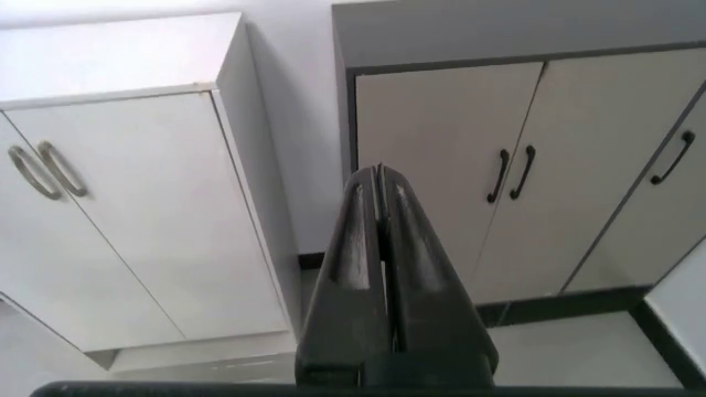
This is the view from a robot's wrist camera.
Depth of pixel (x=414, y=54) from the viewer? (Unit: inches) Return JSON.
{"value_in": 20}
